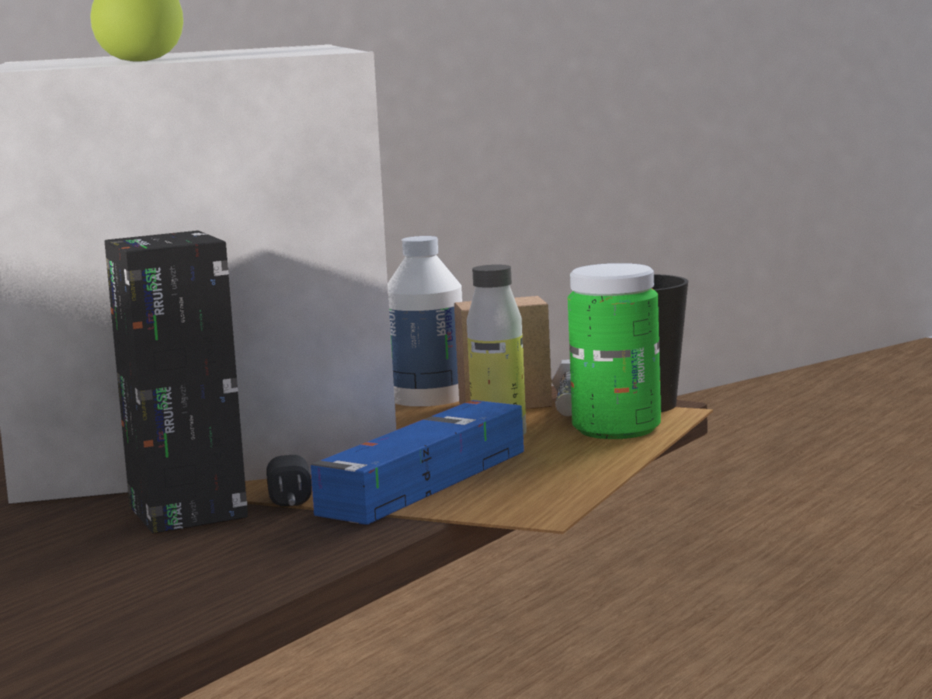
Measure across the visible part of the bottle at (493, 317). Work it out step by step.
Actual size: about 10.7 cm
Edges: (491, 264), (497, 403)
Size in the image = sqrt((497 - 491)^2 + (403 - 264)^2) = 139 px
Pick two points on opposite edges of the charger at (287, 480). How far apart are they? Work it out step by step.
Actual size: about 3.0 cm
Edges: (267, 482), (310, 478)
Size in the image = sqrt((310 - 267)^2 + (482 - 478)^2) = 43 px
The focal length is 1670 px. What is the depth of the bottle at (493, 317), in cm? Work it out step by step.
Depth = focal length * actual size / size in the image = 1670 * 10.7 / 139 = 128.6 cm
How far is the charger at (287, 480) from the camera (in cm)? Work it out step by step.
Depth = focal length * actual size / size in the image = 1670 * 3.0 / 43 = 116.5 cm
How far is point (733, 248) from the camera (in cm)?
518.3
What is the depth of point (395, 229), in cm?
444.4
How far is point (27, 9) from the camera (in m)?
3.78
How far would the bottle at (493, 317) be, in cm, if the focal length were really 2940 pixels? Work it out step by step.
Depth = focal length * actual size / size in the image = 2940 * 10.7 / 139 = 226.3 cm
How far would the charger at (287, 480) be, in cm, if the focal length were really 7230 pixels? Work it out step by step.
Depth = focal length * actual size / size in the image = 7230 * 3.0 / 43 = 504.4 cm
